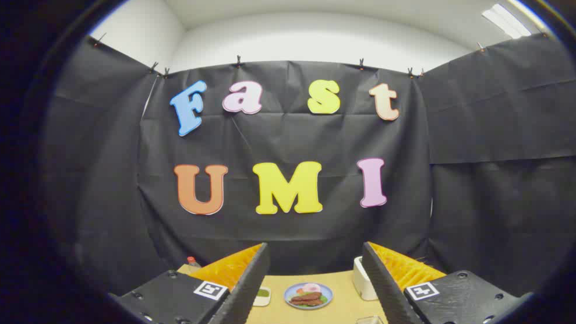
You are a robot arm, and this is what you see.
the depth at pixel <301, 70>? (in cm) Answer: 110 cm.
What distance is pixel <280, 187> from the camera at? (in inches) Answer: 37 in.
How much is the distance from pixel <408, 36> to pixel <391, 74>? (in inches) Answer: 27 in.
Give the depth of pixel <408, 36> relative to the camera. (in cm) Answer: 108 cm.
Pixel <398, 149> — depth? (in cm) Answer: 98 cm.
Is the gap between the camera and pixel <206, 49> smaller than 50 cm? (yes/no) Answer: No.
